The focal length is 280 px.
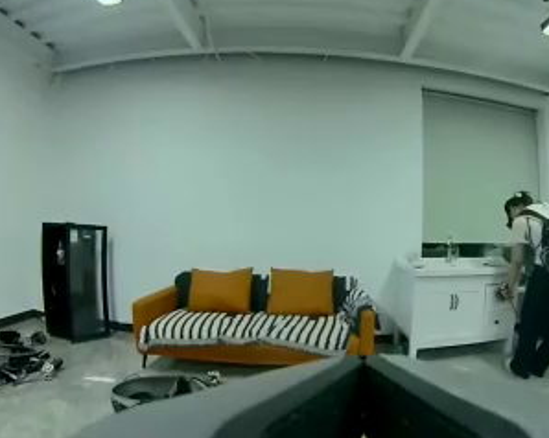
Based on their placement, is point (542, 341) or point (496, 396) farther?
point (542, 341)

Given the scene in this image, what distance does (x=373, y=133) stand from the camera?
2.276m

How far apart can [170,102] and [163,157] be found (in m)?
0.530

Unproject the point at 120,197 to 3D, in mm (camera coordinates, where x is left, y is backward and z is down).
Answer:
(1472, -2639, -193)

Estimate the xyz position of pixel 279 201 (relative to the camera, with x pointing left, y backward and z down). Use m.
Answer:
(-0.036, -2.396, -0.149)

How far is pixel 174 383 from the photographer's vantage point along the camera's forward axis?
1568 millimetres

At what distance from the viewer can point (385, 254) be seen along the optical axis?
225.2cm

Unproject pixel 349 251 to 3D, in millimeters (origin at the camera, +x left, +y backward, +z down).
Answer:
(-627, -2300, 281)

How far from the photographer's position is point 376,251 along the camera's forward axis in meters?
2.264

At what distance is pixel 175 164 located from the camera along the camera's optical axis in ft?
8.356

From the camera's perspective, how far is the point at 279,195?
2396 mm

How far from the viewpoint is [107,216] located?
266.4 cm

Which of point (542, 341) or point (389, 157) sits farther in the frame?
point (389, 157)

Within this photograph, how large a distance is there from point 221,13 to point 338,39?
1.040 meters

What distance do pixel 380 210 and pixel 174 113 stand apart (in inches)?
82.45

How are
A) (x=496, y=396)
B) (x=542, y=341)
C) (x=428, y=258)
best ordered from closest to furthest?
1. (x=496, y=396)
2. (x=542, y=341)
3. (x=428, y=258)

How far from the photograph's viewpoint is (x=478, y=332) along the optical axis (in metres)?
1.687

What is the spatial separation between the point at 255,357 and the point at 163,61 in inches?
109.54

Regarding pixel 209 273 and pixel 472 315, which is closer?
pixel 472 315

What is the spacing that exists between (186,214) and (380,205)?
1703 mm

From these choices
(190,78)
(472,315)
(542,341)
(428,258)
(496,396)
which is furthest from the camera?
(190,78)

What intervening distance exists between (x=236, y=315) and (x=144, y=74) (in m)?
2.441

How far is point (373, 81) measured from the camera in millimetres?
2282
